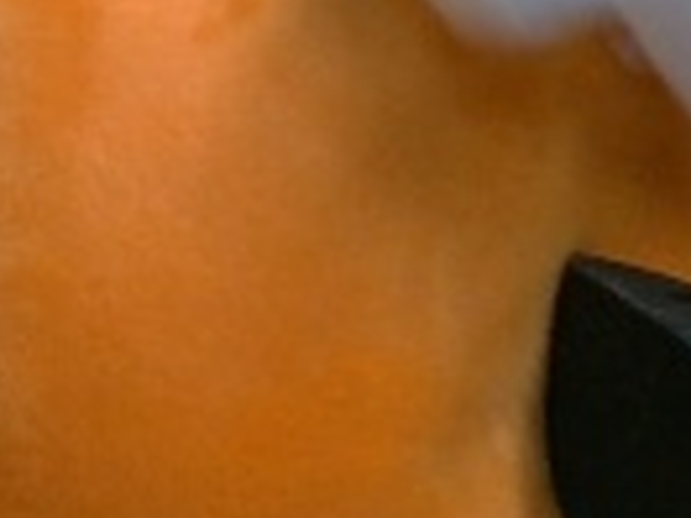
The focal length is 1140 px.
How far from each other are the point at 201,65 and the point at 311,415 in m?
0.027

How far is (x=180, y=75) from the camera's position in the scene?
86 mm

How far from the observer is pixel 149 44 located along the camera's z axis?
0.282ft

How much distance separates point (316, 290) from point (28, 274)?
2.2cm

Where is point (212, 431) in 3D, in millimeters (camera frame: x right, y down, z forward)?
(-10, 13, 84)

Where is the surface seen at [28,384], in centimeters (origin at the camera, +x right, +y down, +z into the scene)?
(-2.3, 0.9, 8.2)

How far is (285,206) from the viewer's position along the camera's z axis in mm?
87

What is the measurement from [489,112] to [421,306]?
0.016 meters

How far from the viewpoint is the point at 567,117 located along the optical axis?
0.095 meters

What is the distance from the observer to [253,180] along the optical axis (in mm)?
86

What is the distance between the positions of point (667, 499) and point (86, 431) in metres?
0.041

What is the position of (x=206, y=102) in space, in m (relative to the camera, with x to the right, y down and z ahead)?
(-0.011, -0.012, 0.086)

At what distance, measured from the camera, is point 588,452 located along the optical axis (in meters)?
0.094

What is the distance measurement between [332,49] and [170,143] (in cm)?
1.4

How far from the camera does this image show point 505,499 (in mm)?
93

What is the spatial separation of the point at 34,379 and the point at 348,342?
24 mm

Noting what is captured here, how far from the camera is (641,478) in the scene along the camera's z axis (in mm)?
89

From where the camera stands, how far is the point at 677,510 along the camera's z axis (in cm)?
8.6
